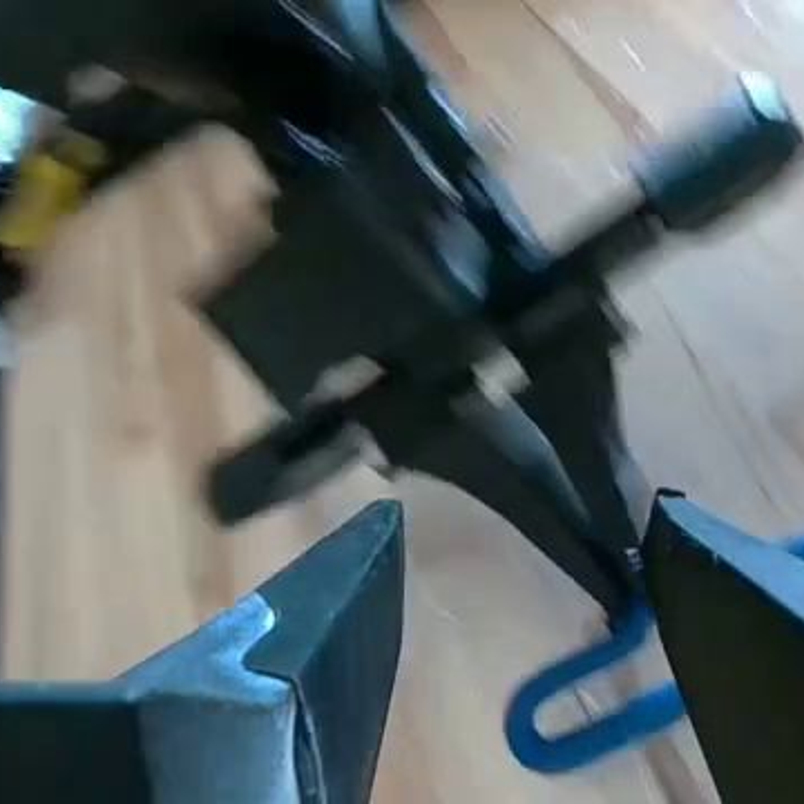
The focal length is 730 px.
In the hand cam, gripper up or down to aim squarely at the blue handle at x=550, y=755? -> Down
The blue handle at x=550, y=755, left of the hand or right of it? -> Right
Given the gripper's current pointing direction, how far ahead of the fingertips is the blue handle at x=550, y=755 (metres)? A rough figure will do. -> 0.05 meters
